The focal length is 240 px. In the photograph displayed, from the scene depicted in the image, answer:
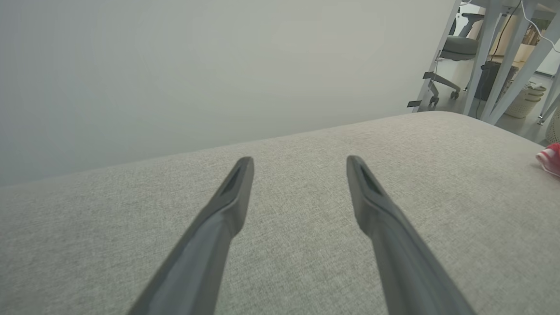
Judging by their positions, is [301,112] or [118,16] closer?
[118,16]

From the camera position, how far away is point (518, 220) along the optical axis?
0.20 metres

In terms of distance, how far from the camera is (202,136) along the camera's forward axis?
492 millimetres

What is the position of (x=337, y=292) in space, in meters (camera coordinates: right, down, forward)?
(0.034, 0.080, 0.140)

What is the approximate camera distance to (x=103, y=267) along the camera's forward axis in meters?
0.14

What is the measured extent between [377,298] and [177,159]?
221mm

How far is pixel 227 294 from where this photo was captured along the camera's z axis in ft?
0.44

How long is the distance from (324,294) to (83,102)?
45.1cm

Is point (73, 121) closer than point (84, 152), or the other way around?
point (73, 121)

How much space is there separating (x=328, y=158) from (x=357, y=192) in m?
0.18

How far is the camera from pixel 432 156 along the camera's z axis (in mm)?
294

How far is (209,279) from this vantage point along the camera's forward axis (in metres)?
0.06

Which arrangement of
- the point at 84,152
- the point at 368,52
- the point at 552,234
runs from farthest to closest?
the point at 368,52
the point at 84,152
the point at 552,234

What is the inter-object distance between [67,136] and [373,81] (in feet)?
2.19

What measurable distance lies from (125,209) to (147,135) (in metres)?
0.30

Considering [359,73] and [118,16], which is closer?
[118,16]

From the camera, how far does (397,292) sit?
2.39 inches

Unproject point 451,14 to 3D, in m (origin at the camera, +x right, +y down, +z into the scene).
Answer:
(0.466, -0.389, 0.588)

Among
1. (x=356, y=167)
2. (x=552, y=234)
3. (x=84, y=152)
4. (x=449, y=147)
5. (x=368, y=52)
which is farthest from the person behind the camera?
(x=368, y=52)

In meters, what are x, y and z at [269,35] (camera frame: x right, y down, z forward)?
(-0.020, -0.231, 0.433)

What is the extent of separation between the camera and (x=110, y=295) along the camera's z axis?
130 mm

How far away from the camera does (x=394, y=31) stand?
1.794 feet

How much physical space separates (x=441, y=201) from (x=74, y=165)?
1.840 feet
